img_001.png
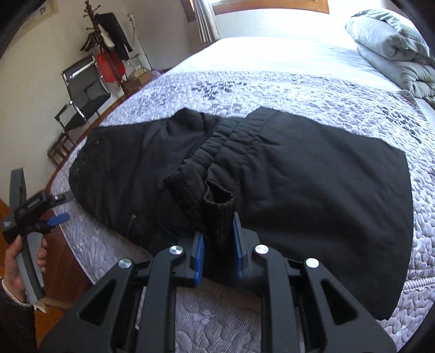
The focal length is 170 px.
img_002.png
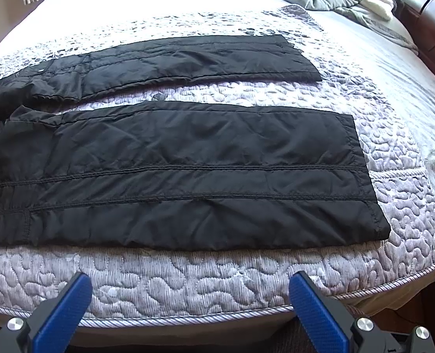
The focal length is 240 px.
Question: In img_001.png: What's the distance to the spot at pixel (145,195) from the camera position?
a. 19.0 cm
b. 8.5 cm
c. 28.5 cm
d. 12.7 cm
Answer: a.

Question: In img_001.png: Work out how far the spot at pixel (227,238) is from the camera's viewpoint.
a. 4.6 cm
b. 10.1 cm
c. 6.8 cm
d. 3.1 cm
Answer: b.

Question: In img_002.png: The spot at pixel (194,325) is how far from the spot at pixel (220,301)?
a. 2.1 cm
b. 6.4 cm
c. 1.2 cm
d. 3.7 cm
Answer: d.

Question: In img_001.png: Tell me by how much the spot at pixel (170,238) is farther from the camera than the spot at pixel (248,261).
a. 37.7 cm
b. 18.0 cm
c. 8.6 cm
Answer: c.

